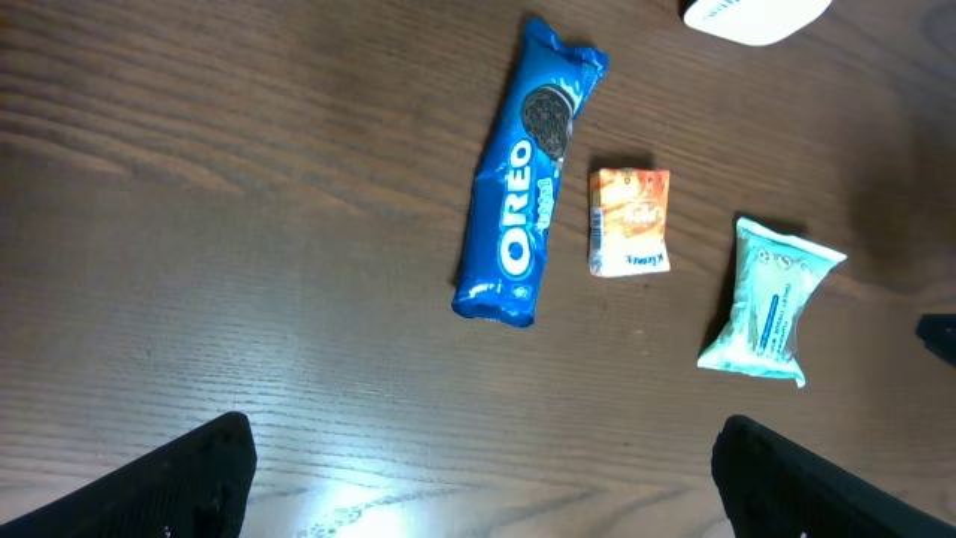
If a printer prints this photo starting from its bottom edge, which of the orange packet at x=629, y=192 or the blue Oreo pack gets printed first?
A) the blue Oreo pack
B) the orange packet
B) the orange packet
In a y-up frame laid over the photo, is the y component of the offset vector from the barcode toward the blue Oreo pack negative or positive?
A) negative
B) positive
B) positive
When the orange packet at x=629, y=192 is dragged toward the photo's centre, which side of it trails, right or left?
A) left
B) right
B) right
